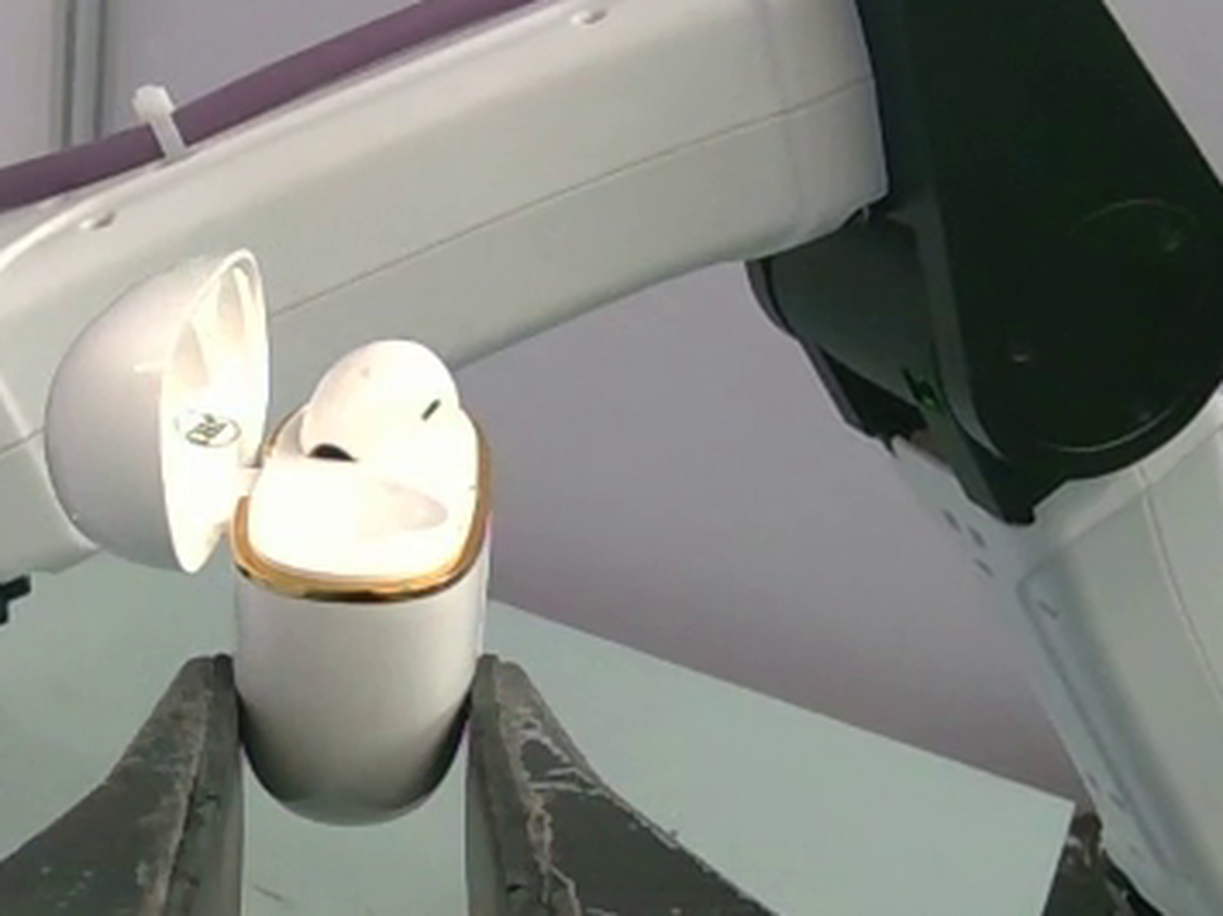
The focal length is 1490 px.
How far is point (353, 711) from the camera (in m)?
0.127
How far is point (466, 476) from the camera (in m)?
0.129
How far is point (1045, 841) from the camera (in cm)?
68.7
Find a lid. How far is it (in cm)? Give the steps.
Location: (163, 373)
Endpoints: (156, 277), (156, 563)
Apparent span = 563 - 277 = 286 px
True span ≈ 2.5 cm
Depth = focal length × true span / apparent span = 1490 × 2.5 / 286 = 13.0 cm
